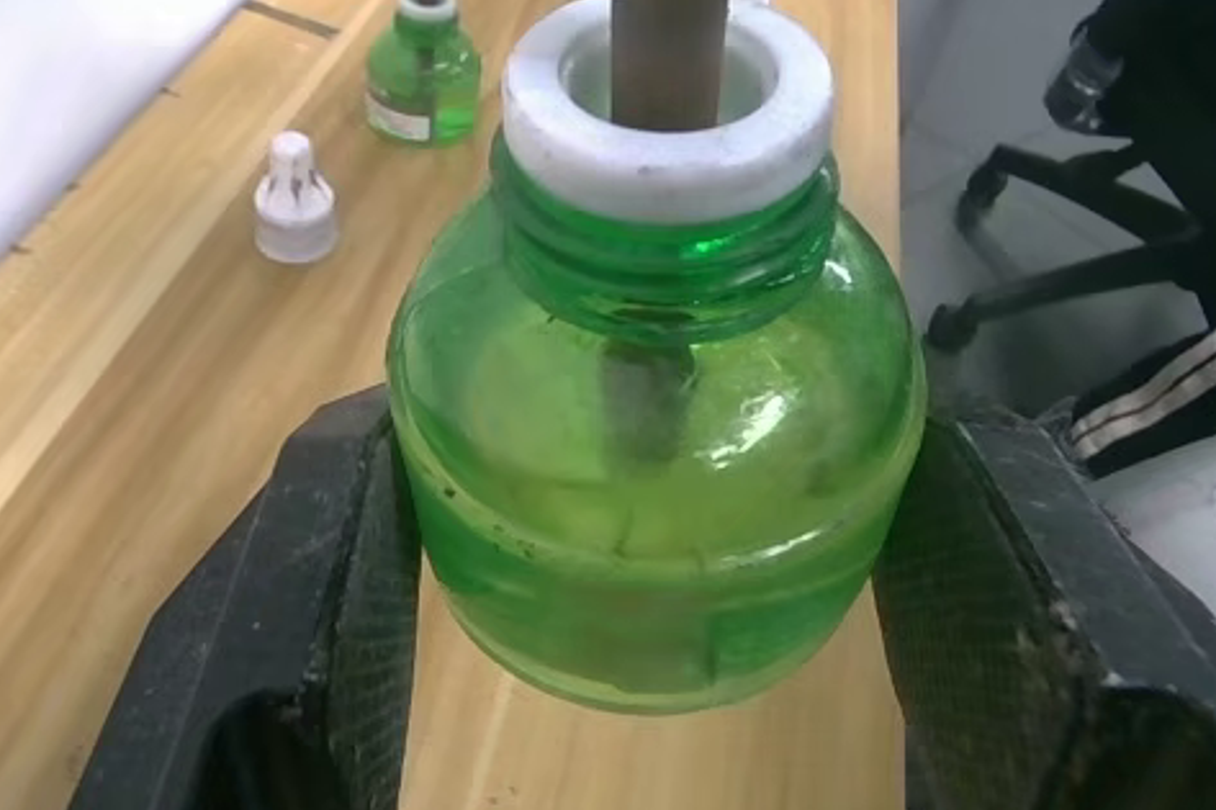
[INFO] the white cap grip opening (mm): 25
